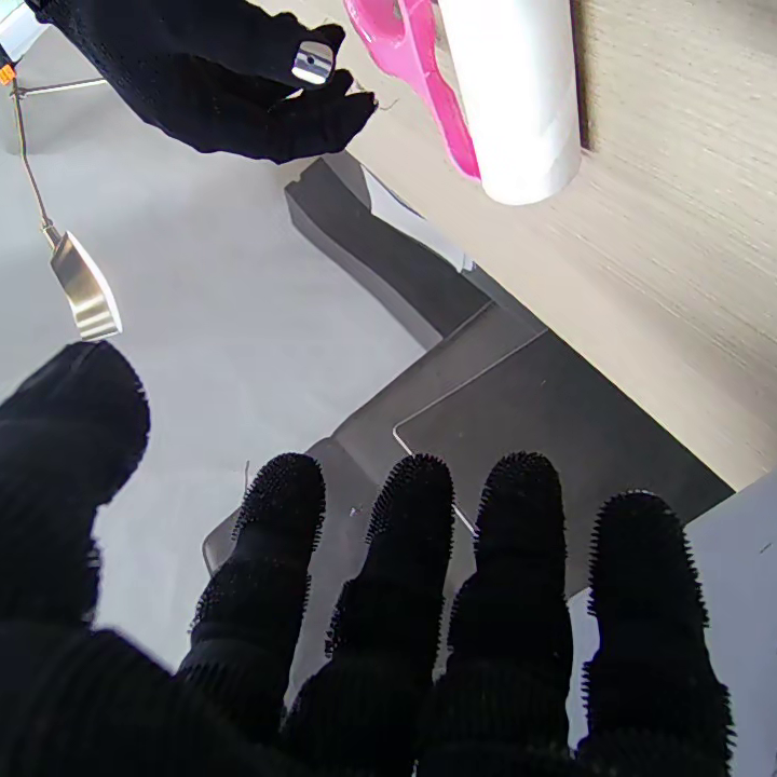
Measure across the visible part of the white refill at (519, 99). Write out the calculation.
True span ≈ 4.5 cm
Endpoints: (463, 103), (577, 95)
Span in the image = sqrt((577 - 463)^2 + (103 - 95)^2) = 114 px
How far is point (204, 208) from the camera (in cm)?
81.3
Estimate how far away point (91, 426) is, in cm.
7.3
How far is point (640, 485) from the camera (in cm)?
46.7
